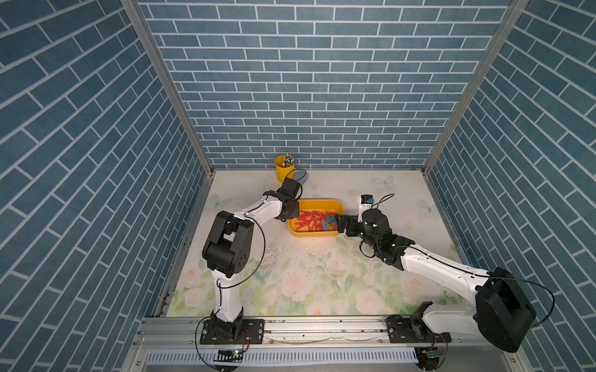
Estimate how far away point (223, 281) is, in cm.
55.5
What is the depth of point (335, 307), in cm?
80.4
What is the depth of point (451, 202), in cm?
106.6
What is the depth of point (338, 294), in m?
0.83
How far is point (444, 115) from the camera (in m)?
1.03
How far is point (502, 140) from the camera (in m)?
0.79
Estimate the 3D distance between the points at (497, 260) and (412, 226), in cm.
31.0
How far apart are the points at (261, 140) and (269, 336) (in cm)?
82.4
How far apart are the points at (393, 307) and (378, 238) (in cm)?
34.3
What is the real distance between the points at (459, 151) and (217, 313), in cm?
112.0
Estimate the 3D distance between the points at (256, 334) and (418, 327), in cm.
49.9
